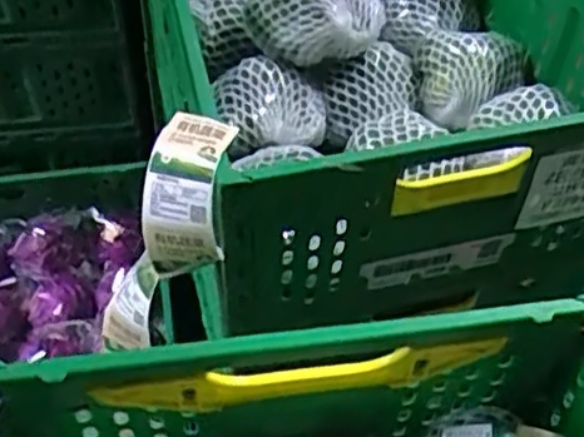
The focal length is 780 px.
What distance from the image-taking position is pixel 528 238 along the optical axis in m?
0.72

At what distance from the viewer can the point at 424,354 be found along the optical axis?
514mm

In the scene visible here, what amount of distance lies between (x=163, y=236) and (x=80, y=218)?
917 mm

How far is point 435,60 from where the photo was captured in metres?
0.84

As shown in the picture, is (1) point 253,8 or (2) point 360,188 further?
(1) point 253,8

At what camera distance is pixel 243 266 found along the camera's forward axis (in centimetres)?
65.4

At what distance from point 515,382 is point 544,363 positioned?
0.04m

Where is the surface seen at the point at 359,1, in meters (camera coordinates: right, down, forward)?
(0.070, -0.226, 0.803)

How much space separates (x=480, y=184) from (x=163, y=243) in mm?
260

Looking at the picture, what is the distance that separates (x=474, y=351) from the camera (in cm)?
52.3

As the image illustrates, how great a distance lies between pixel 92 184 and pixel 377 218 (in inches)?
37.89

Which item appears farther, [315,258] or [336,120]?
[336,120]

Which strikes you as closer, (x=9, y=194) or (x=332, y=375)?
(x=332, y=375)

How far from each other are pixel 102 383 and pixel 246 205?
0.571ft

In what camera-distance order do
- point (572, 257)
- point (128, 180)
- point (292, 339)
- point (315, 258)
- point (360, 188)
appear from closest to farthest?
point (292, 339), point (360, 188), point (315, 258), point (572, 257), point (128, 180)

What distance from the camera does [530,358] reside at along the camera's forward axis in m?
0.55

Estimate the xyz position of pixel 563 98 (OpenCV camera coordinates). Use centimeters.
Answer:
(26.6, -11.8, 74.3)

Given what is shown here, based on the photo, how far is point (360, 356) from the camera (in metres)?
0.50

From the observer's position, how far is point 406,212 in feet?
2.11

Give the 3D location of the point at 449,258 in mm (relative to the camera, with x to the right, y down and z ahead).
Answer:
(146, 37, 719)

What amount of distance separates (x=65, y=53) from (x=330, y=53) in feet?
2.24

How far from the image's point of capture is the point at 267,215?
610 mm

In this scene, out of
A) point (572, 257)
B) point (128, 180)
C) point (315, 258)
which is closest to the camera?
point (315, 258)
